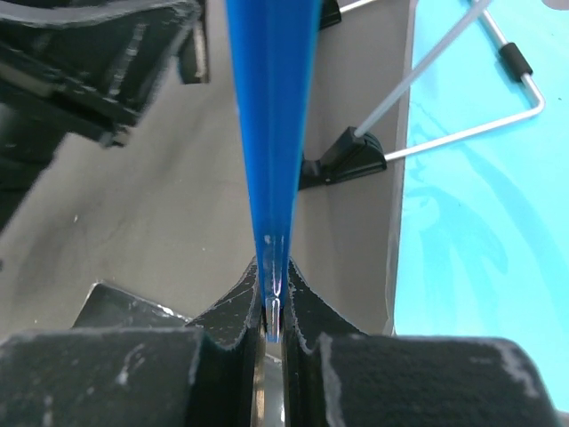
viewer distance to point column 42, row 315 (cm): 28.1
distance camera to point column 460, row 324 (cm): 19.1
foreground pick, point column 245, row 239 vs point column 273, row 311: point column 273, row 311
point column 92, row 228 z-depth (cm): 29.8
point column 290, row 294 camera range (cm): 10.0
distance from camera to point column 182, row 402 (cm): 3.0
